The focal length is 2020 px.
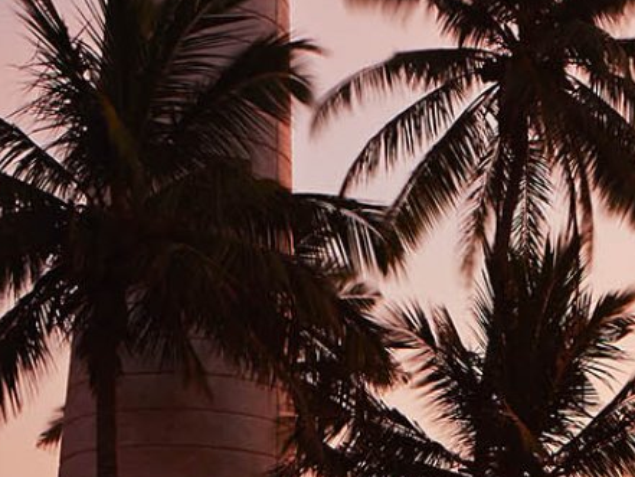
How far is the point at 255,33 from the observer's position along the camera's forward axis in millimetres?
27488

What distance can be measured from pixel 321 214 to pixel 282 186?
635 millimetres

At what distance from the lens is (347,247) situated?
24747 millimetres

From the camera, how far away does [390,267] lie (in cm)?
2497

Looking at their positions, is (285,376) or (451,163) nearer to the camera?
(285,376)

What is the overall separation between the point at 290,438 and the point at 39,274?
3725 millimetres

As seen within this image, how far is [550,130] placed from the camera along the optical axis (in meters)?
27.9

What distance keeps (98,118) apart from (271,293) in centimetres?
280

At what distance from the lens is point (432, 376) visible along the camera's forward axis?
84.5 feet

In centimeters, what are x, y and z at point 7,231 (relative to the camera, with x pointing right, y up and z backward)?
(-346, 8, -2356)

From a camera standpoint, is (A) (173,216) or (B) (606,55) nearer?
(A) (173,216)

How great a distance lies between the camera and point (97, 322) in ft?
76.6

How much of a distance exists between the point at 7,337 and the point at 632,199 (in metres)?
9.27

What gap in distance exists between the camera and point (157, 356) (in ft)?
84.5

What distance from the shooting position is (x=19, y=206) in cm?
2385

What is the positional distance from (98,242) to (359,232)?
11.0 ft

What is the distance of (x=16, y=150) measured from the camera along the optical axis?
2438cm

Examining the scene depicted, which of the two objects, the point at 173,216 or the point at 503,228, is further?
the point at 503,228

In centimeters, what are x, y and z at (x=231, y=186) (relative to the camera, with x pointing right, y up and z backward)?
(-96, 59, -2335)

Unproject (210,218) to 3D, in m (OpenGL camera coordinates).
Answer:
(-1.18, 0.23, -23.20)

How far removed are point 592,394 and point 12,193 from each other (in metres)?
7.57
